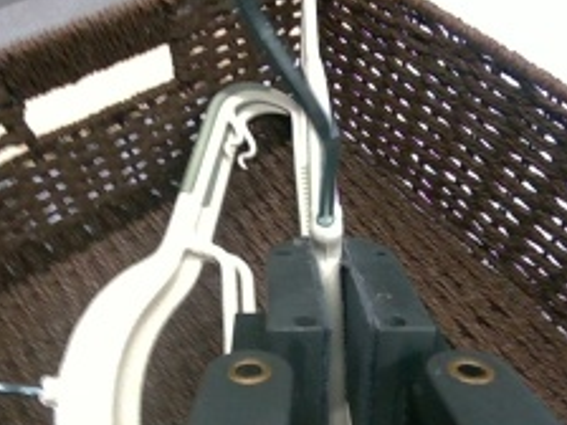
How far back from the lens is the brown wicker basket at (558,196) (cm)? 24.5
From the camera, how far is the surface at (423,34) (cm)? 26.3
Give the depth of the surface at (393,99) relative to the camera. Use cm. 30.5
